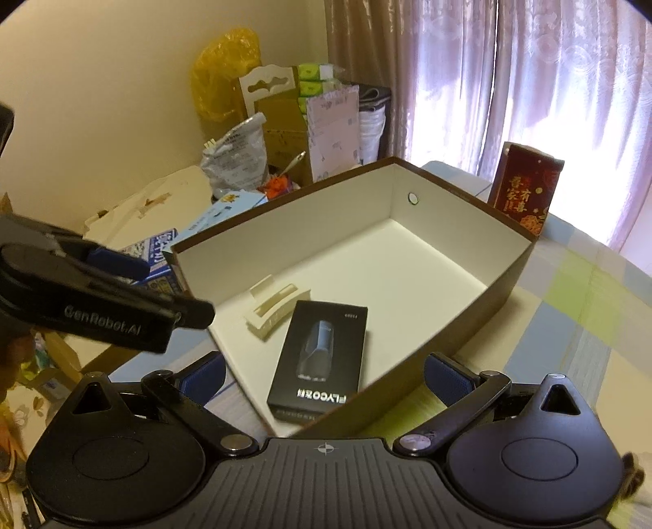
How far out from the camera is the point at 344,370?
276 millimetres

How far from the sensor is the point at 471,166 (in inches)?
53.06

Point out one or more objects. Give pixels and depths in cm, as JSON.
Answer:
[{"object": "black carton", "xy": [322, 358], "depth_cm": 28.5}, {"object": "cream clip", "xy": [275, 311], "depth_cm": 35.4}]

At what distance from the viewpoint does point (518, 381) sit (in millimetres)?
291

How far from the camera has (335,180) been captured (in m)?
0.392

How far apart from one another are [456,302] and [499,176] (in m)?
0.239

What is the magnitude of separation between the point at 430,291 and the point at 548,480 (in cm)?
37.4

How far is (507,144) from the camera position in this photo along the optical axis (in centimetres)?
38.4

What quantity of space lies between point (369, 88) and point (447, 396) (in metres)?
1.560

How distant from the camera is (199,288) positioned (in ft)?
1.177

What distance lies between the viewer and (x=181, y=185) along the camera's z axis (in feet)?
4.301

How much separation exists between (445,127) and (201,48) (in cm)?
132.8

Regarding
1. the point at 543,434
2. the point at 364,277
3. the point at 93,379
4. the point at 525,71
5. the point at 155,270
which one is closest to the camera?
the point at 543,434

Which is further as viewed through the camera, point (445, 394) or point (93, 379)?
point (445, 394)

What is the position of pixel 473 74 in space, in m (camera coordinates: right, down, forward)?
(0.694, -0.963, 1.047)

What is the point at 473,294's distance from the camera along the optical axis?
0.386 m

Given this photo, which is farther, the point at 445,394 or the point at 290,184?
the point at 290,184

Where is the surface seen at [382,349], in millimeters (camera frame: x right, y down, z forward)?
(67, 79, 340)
